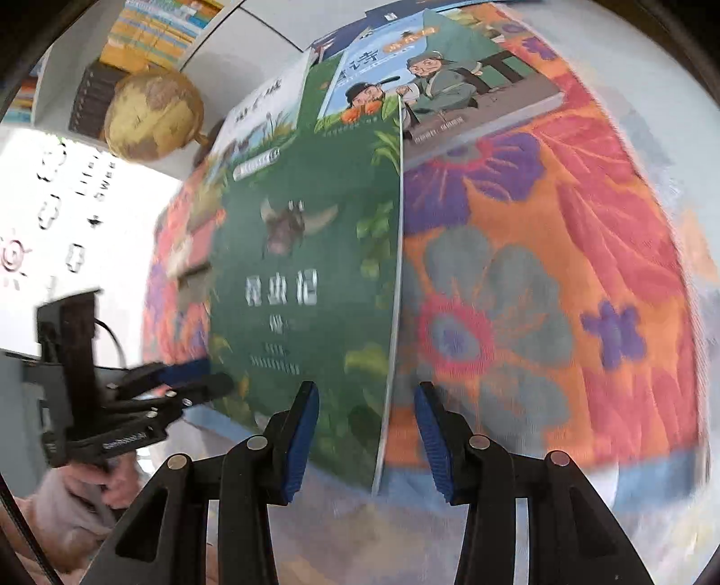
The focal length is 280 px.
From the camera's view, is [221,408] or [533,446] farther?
[221,408]

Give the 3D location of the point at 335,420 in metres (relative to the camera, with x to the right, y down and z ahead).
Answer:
(-0.015, 0.055, 0.143)

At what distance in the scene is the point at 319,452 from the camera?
5.78 inches

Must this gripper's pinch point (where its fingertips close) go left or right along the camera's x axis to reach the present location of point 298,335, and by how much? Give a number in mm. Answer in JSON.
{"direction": "left", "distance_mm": 40}

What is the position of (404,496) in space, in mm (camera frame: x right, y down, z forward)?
(21, 89, 117)

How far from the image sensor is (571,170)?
87 millimetres

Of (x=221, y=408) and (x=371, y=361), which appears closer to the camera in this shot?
(x=371, y=361)

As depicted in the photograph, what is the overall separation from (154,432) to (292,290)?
0.130 m

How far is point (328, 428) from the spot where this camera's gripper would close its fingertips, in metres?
0.035

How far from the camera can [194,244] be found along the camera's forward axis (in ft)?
0.801

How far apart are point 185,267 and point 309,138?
18.9 cm

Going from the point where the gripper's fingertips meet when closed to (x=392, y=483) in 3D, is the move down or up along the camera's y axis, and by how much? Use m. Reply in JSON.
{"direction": "down", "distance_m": 0.046}

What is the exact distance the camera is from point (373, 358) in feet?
0.440

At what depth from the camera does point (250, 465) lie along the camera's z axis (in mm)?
64

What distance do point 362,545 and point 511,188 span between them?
20.7 centimetres

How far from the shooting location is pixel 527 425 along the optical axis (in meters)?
0.092

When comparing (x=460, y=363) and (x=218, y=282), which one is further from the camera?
(x=218, y=282)

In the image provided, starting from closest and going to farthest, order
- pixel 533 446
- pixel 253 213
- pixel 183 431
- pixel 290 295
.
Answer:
pixel 533 446, pixel 290 295, pixel 253 213, pixel 183 431

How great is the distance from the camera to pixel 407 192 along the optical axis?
137mm

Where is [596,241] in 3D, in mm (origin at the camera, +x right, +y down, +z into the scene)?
(97, -32, 82)

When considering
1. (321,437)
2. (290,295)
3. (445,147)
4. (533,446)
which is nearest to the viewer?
(533,446)

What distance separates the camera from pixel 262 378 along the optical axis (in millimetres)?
177

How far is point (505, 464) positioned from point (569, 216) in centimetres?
10.2

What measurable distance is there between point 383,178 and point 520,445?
14.8cm

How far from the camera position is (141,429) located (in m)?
0.119

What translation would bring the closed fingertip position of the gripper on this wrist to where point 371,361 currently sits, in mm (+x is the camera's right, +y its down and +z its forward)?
(3, -16, 5)

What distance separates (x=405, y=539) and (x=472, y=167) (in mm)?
197
